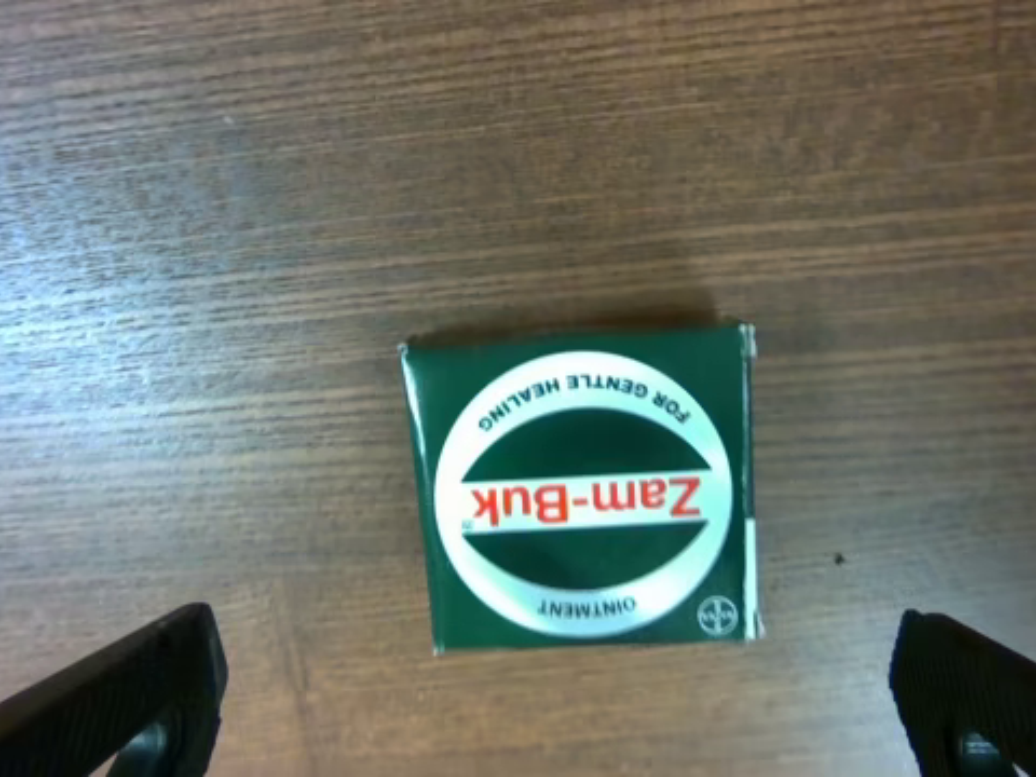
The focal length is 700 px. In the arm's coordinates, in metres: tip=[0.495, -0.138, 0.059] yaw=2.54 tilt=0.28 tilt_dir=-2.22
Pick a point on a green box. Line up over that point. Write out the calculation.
Green box: at (579, 430)
Going straight down, the gripper lands at: (574, 542)
Gap right in the image ≈ 0.001 m
Gap up in the image ≈ 0.021 m
Image right, in the arm's axes = (cos(yaw), sin(yaw)) = (cos(2.54), sin(2.54)) = (-0.824, 0.566)
Image up, in the arm's axes = (-sin(yaw), cos(yaw)) = (-0.566, -0.824)
Move = gap right × image right + gap up × image up = 0.001 × (-0.824, 0.566) + 0.021 × (-0.566, -0.824) = (-0.013, -0.017) m
Goal = tip + move = (0.495, -0.138) + (-0.013, -0.017) = (0.482, -0.155) m
Length of the move = √((-0.013)² + (-0.017)²) = 0.021 m
Lined up before the move (within 0.02 m)? 0.021 ≥ 0.02, so no
